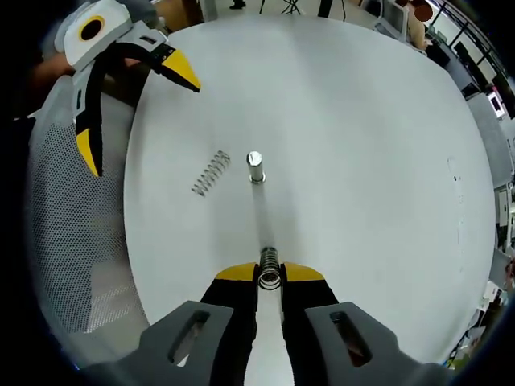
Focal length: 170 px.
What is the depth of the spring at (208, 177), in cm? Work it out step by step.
True size ~ 5.3 cm
Edges: (197, 194), (226, 153)
Size in the image = sqrt((226 - 197)**2 + (194 - 153)**2) = 50 px
Distance = focal length * true size / size in the image = 170 * 5.3 / 50 = 18.0 cm
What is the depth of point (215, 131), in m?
0.183
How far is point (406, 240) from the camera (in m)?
0.157
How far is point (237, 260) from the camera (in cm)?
15.6
